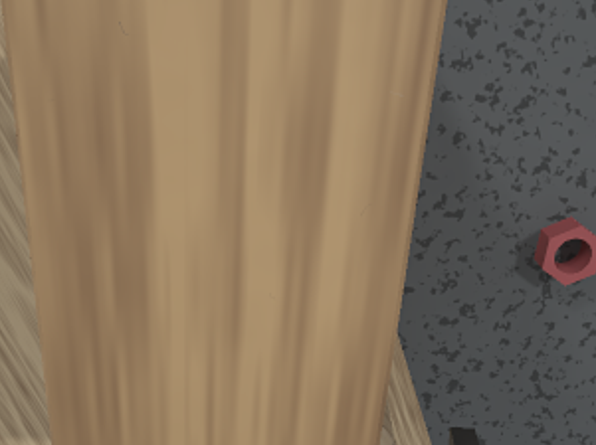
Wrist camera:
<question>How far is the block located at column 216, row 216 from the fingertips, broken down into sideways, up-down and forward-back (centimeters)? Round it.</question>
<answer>left: 2 centimeters; up: 7 centimeters; back: 4 centimeters</answer>
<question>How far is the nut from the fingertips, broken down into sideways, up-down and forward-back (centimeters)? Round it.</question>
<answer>right: 7 centimeters; up: 3 centimeters; forward: 5 centimeters</answer>
